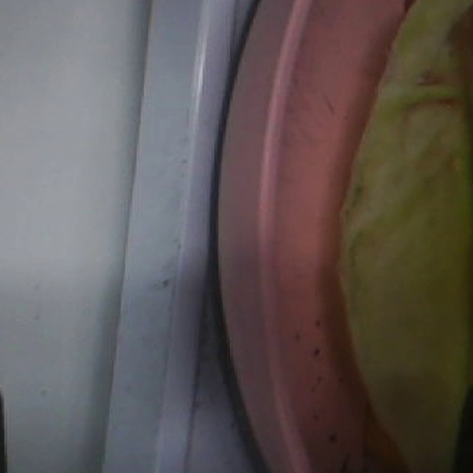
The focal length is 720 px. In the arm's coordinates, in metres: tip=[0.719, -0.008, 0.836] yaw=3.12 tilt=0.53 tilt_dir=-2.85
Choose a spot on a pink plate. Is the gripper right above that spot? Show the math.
Pink plate: at (331, 6)
Going straight down, the gripper lands at: (67, 304)
Error right in the picture ~ 0.047 m
Error up in the picture ~ 0.077 m
Picture right, in the arm's axes = (cos(yaw), sin(yaw)) = (cos(3.12), sin(3.12)) = (-1.000, 0.022)
Picture up, in the arm's axes = (-sin(yaw), cos(yaw)) = (-0.022, -1.000)
Move = error right * picture right + error up * picture up = 0.047 * (-1.000, 0.022) + 0.077 * (-0.022, -1.000) = (-0.049, -0.076) m
New position = tip + move = (0.719, -0.008) + (-0.049, -0.076) = (0.670, -0.084) m
Distance to move = sqrt((-0.049)**2 + (-0.076)**2) = 0.090 m
Lined up (within 0.02 m)? 0.090 >= 0.02, so no
